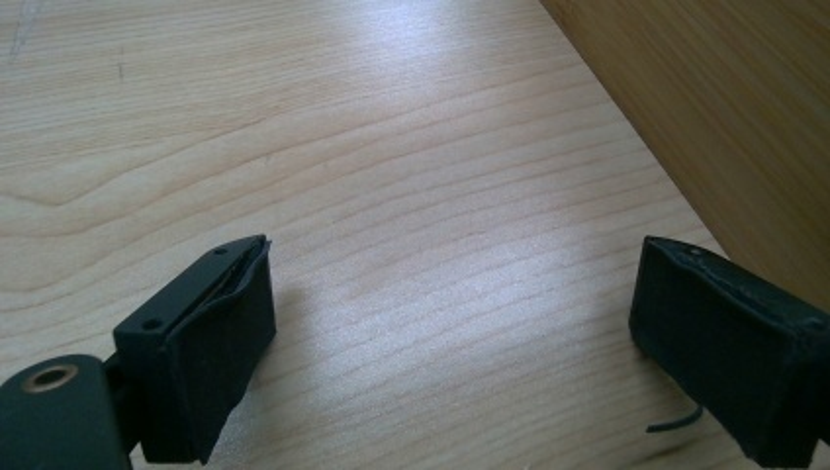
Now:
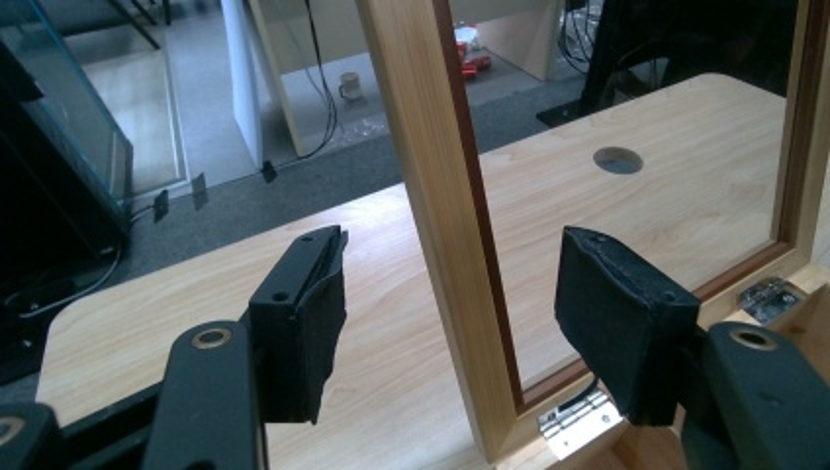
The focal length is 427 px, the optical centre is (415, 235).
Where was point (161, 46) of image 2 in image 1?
out of view
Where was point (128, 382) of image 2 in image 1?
out of view
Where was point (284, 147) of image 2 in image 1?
out of view
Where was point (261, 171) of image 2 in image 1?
out of view
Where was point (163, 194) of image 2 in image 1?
out of view
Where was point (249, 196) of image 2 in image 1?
out of view
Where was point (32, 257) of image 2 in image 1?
out of view
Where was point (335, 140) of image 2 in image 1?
out of view
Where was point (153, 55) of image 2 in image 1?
out of view
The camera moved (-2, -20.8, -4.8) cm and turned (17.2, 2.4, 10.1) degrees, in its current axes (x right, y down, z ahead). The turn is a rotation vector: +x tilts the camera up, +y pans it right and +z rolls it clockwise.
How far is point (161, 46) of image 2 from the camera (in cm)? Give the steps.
Match in image 1: out of view, so can't triangulate
Depth by eye ≈ 263.1 cm
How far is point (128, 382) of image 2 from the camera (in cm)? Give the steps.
Match in image 1: out of view, so can't triangulate
Depth by eye ≈ 30.9 cm
